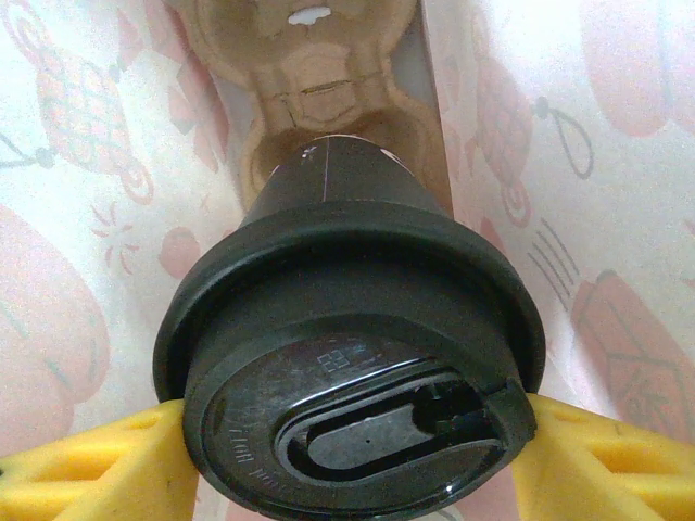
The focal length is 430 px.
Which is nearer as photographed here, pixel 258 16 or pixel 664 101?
pixel 664 101

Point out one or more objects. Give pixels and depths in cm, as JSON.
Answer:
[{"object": "carrier well", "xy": [418, 136], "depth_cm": 20.6}, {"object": "bag", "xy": [608, 163], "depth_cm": 8.7}]

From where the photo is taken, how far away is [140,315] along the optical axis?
12.8cm

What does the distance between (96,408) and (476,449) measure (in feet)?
0.294

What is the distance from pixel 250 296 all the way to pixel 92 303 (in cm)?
6.1

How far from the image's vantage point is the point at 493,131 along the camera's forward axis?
14.0 centimetres

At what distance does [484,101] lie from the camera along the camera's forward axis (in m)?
0.140

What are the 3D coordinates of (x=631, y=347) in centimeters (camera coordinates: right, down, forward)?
(6.5, 2.0, 9.6)

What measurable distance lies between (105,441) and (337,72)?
0.173m

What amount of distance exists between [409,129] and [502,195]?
3.03 inches

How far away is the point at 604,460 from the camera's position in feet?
0.231

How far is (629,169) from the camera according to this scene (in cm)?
8.2

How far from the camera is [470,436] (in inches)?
3.22

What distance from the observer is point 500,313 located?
0.285ft

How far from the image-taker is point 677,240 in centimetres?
7.5

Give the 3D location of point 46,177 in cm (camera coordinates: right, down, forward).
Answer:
(-7.5, -2.1, 10.3)

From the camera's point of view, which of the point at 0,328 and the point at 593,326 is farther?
the point at 593,326

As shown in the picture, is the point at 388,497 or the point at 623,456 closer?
the point at 623,456
